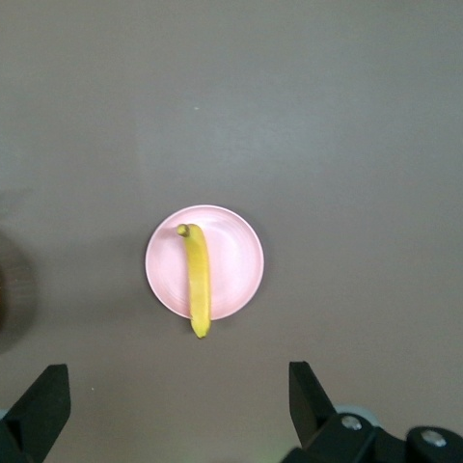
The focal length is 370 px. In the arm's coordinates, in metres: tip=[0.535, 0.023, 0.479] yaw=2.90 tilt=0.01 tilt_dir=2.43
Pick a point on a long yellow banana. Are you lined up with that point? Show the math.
Long yellow banana: pixel (198, 262)
Going straight down, the gripper lands at: (190, 238)
Error right in the picture ≈ 0.010 m
Error up in the picture ≈ -0.042 m
Picture right, in the arm's axes = (cos(yaw), sin(yaw)) = (cos(2.90), sin(2.90)) = (-0.971, 0.239)
Picture up, in the arm's axes = (-sin(yaw), cos(yaw)) = (-0.239, -0.971)
Move = error right × picture right + error up × picture up = 0.010 × (-0.971, 0.239) + (-0.042) × (-0.239, -0.971) = (0.000, 0.043) m
New position = tip + move = (0.535, 0.023) + (0.000, 0.043) = (0.535, 0.066) m
Distance to move = √(0.000² + 0.043²) = 0.043 m
Lined up (within 0.02 m)? 0.043 ≥ 0.02, so no
